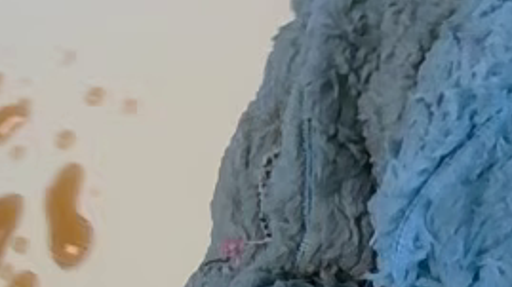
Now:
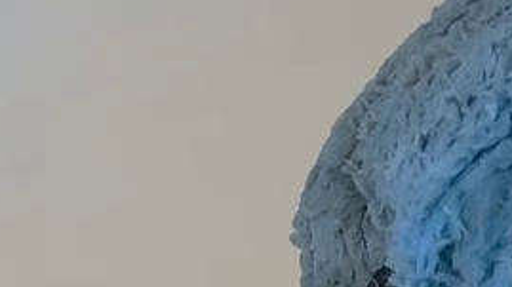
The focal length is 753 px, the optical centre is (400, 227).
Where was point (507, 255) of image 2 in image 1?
moved
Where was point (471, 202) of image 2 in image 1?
moved
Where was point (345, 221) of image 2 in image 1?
moved
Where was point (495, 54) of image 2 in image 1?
moved
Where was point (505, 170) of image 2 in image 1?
moved
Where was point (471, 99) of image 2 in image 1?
moved
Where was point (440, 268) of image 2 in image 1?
moved
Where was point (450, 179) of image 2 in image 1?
moved
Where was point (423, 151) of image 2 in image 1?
moved
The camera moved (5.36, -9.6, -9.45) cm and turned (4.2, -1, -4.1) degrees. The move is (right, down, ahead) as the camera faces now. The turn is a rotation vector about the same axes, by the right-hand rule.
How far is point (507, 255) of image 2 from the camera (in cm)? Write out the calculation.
Same point in image 1: it moved, so can't triangulate
Depth ≈ 8.4 cm
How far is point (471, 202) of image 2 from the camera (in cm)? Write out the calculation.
Same point in image 1: it moved, so can't triangulate
Depth ≈ 8.7 cm
